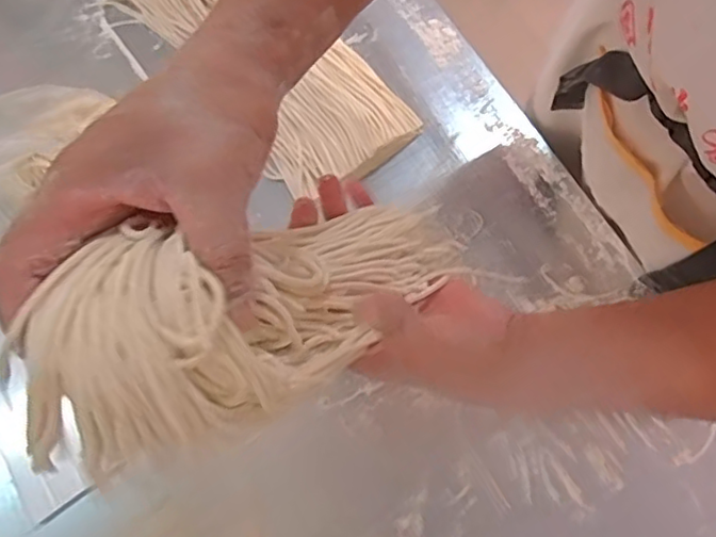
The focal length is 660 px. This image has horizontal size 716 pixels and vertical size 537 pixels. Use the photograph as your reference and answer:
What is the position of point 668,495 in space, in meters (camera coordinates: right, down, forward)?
(0.276, 0.199, 0.578)

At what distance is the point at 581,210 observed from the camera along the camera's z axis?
642mm

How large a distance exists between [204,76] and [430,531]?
0.471m

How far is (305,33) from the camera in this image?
12.71 inches

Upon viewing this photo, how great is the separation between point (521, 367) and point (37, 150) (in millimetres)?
567

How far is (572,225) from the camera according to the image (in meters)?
0.641

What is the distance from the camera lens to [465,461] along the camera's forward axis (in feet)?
2.029

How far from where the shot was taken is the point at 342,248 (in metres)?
0.411

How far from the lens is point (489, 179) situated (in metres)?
0.674

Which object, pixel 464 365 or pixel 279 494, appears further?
pixel 279 494

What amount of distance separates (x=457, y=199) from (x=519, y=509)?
0.968 feet

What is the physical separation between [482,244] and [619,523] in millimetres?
277

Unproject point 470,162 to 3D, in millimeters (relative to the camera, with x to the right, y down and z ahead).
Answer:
(121, -114, 682)

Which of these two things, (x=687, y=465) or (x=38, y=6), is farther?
(x=38, y=6)

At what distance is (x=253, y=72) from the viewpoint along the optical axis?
300 millimetres

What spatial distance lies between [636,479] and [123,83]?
2.304 feet

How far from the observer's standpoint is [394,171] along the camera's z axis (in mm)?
695

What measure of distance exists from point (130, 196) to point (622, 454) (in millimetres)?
493

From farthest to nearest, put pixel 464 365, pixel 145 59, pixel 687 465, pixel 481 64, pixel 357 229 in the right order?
pixel 145 59 → pixel 481 64 → pixel 687 465 → pixel 357 229 → pixel 464 365

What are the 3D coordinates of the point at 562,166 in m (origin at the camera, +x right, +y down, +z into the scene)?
(0.216, -0.108, 0.662)

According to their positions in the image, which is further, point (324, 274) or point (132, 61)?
point (132, 61)

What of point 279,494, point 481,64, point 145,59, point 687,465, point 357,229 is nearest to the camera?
point 357,229

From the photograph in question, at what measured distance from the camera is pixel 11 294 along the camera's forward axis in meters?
0.270
